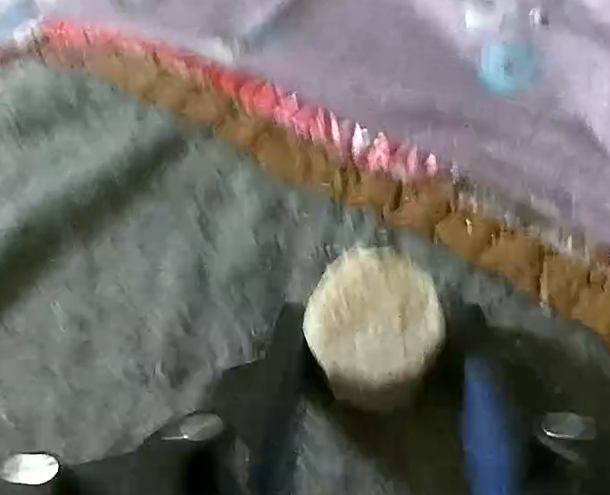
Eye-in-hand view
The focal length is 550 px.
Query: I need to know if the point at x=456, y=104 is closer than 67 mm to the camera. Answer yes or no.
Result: No.
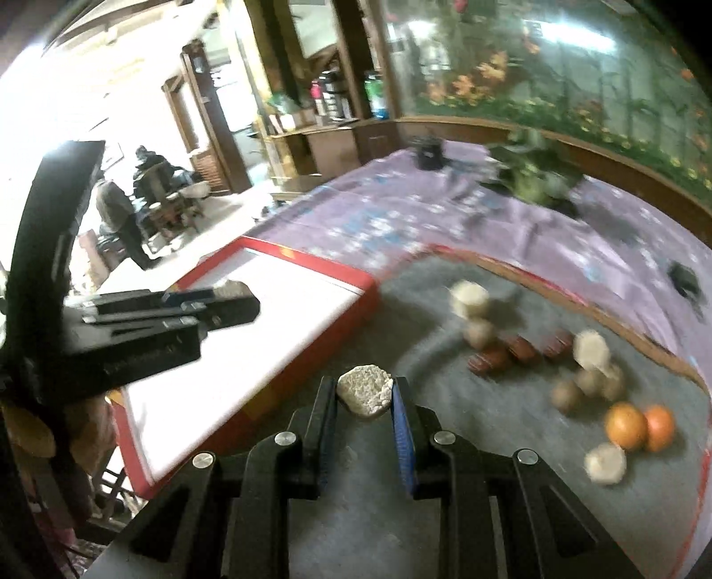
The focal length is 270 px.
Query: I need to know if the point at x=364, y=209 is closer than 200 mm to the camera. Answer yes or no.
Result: No.
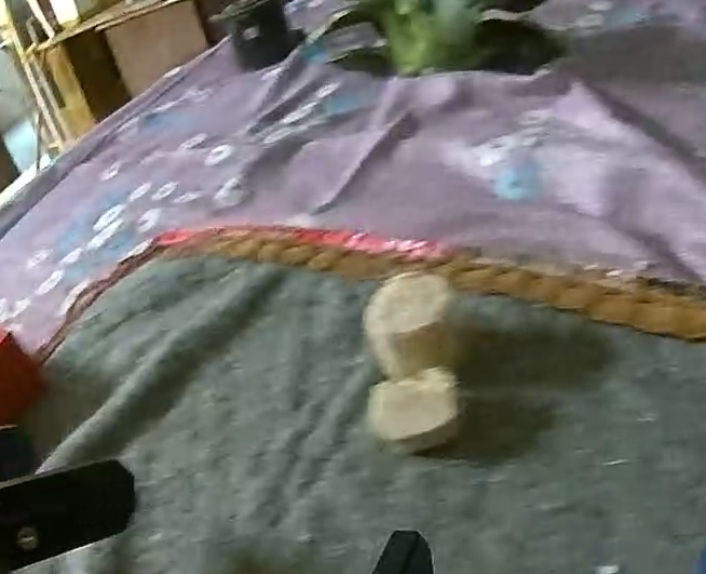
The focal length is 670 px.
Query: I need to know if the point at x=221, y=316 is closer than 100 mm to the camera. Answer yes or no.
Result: No.
